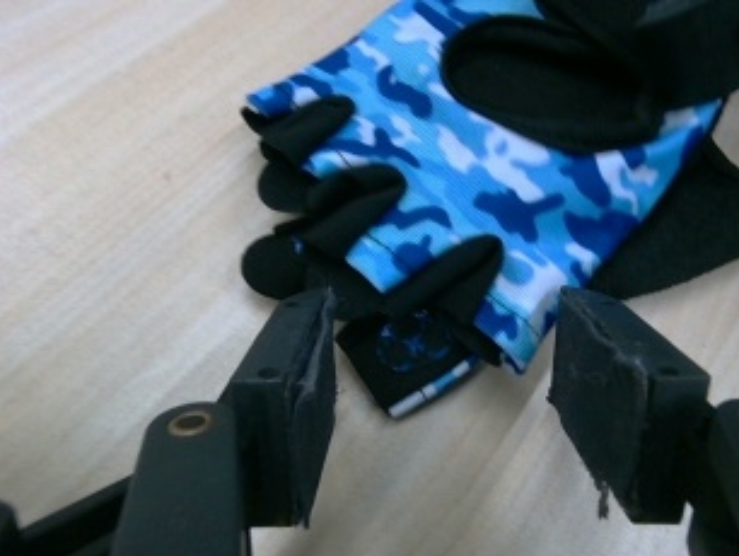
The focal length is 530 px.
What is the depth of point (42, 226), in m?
0.122
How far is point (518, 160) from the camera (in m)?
0.114
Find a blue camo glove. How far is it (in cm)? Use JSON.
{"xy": [472, 211], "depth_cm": 10.9}
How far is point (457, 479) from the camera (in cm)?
10.6
